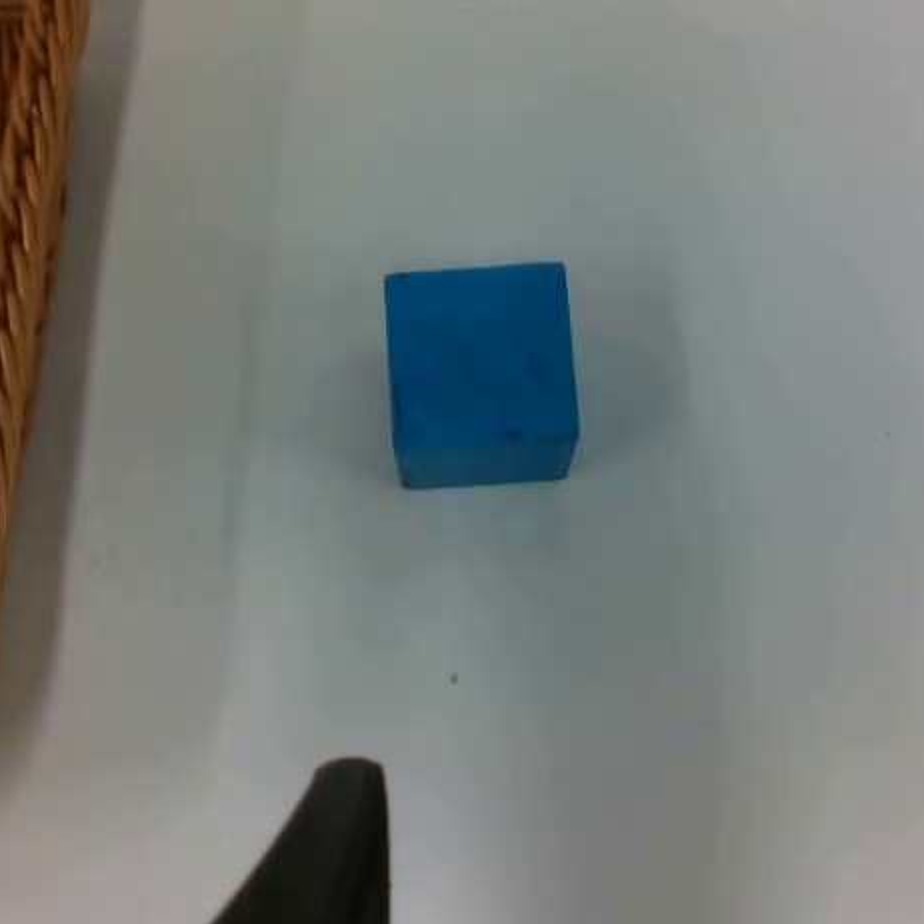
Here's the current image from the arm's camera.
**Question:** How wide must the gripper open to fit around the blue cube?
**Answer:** About 4.8 cm

